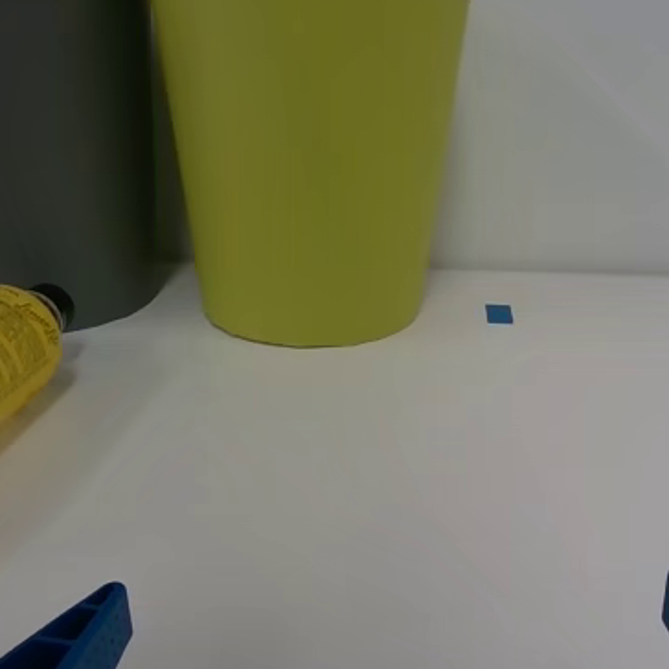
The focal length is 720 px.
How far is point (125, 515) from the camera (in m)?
0.306
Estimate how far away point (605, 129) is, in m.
0.570
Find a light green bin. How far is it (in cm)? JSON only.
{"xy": [309, 118], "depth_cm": 39.2}
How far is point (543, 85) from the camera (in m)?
0.554
